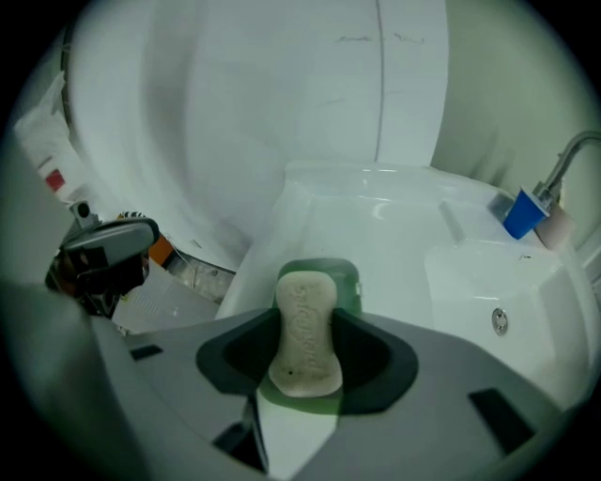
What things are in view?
There is a bar of soap, a green soap holder, a white washbasin, a drain, a faucet, a blue cup, a pinkish object beside the cup, and a gripper.

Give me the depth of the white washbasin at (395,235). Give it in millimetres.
178 mm

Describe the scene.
A gripper with dark fingertips is at a pale bar of soap on a green holder. Behind it is a white washbasin with a metal drain, a curved metal faucet and a blue cup near its edge. White and pale walls surround the basin, and some items are partly visible on the left.

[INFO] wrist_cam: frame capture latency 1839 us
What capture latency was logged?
1839 us

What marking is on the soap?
The pale bar has raised or engraved lettering running along its length.

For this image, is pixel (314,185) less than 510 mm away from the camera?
yes

